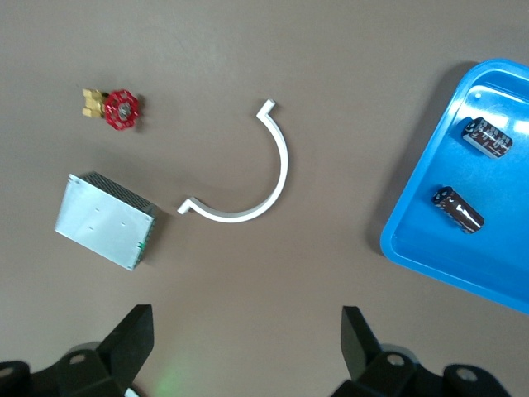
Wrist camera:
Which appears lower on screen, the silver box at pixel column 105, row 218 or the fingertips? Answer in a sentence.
In the shot, the fingertips appear lower than the silver box at pixel column 105, row 218.
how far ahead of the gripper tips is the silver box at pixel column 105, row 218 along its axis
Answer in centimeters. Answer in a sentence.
The silver box at pixel column 105, row 218 lies ahead of the gripper tips, along the gripper axis, by 29.0 centimeters.
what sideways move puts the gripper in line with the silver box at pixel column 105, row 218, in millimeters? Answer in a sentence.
Laterally, the silver box at pixel column 105, row 218 lies away from the gripper tips by 220 millimeters to the left.
